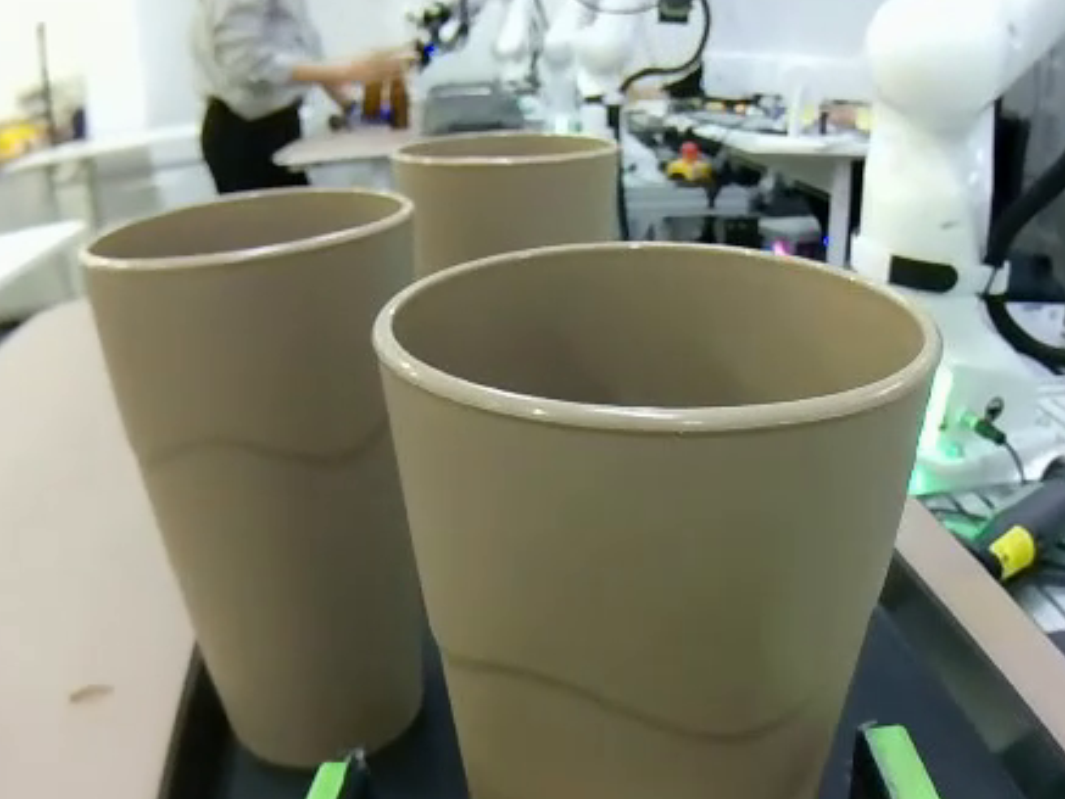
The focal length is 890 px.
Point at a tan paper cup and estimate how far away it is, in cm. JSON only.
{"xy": [654, 437], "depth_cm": 9.8}
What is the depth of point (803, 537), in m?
0.11
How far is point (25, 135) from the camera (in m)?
3.37
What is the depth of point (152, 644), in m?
0.31
